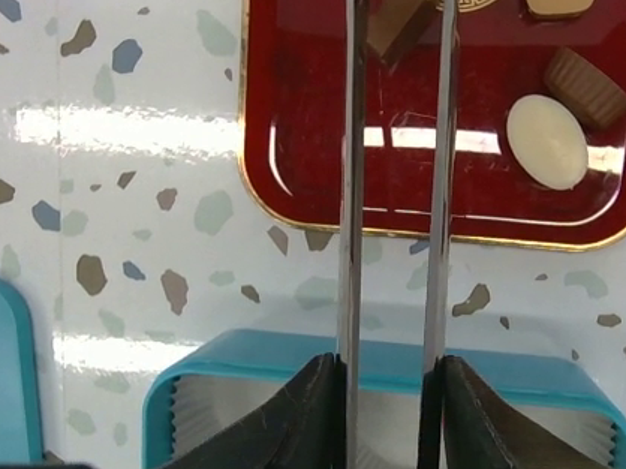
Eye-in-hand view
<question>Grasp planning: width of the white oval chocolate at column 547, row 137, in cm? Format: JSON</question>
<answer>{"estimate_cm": 2.7}</answer>
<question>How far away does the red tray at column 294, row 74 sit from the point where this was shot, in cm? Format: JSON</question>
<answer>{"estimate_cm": 25.0}</answer>
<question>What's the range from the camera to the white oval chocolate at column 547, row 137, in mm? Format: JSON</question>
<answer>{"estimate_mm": 228}</answer>
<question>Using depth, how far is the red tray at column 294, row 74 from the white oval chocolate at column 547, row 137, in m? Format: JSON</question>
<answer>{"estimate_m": 0.109}</answer>
